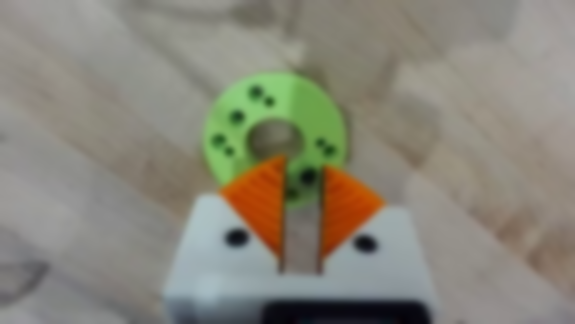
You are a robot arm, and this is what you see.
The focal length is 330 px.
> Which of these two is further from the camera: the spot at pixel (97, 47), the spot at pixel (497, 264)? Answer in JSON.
{"result": "spot at pixel (497, 264)"}
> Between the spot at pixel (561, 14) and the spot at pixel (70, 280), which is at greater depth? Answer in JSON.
{"result": "spot at pixel (70, 280)"}
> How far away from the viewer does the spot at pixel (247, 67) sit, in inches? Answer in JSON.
{"result_in": 8.1}
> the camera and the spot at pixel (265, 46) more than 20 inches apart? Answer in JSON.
{"result": false}
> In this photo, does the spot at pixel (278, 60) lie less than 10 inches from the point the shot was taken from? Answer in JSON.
{"result": true}
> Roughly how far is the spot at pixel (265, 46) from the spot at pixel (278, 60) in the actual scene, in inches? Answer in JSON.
{"result_in": 0.5}
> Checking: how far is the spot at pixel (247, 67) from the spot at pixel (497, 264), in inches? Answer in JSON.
{"result_in": 9.3}
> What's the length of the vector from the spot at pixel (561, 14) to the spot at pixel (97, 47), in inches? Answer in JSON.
{"result_in": 11.1}
